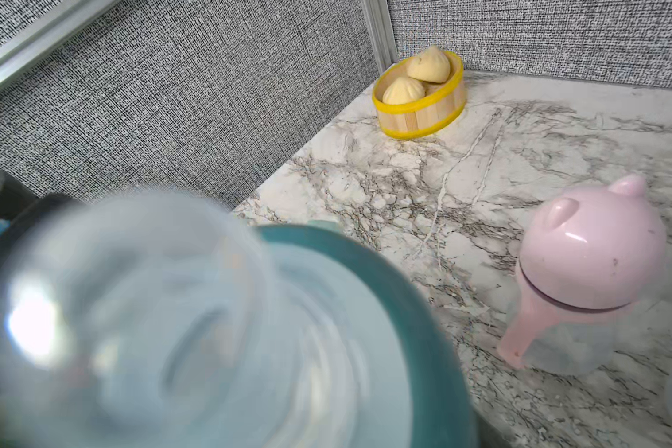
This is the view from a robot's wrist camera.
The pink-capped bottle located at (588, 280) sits 17.4 centimeters from the gripper's fingertips.
